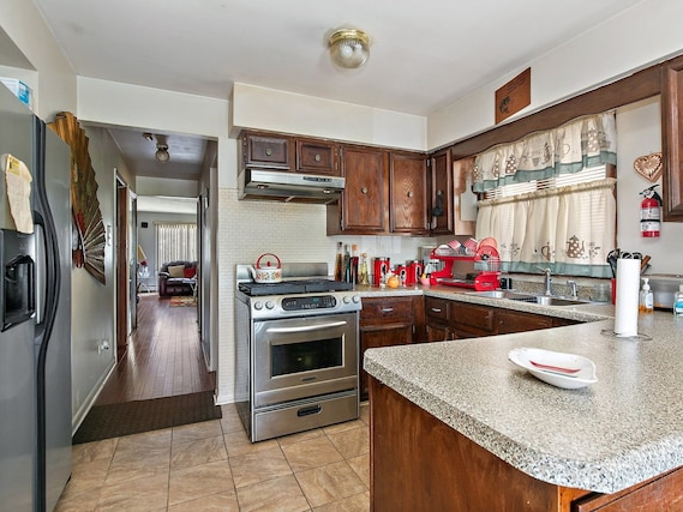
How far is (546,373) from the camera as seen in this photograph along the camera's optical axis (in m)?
0.79

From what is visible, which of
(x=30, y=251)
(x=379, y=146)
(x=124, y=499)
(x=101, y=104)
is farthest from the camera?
(x=379, y=146)

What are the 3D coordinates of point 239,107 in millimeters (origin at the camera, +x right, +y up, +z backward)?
(-743, 1088, -2874)

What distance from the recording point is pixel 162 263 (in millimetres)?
11594

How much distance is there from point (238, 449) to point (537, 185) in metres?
2.74

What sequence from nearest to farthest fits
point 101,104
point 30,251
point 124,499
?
point 30,251
point 124,499
point 101,104

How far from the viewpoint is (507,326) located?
7.46 ft

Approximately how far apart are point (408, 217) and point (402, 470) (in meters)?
2.72

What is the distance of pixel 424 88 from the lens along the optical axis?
2938 mm

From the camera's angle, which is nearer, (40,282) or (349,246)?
(40,282)

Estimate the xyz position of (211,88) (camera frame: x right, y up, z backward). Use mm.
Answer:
(-966, 1257, -2948)

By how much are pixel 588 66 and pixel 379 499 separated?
7.91 ft

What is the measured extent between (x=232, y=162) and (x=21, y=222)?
192 centimetres

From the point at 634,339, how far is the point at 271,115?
8.62 ft

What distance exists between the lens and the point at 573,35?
2174mm

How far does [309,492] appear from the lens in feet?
6.34

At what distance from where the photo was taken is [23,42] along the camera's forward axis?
186cm

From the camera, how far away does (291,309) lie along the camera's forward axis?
254cm

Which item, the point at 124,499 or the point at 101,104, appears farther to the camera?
the point at 101,104

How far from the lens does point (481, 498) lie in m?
0.71

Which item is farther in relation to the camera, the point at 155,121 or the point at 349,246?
the point at 349,246

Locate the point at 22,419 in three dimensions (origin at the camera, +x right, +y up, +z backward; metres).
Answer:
(-1.10, -0.56, -1.38)

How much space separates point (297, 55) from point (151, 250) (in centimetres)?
1047
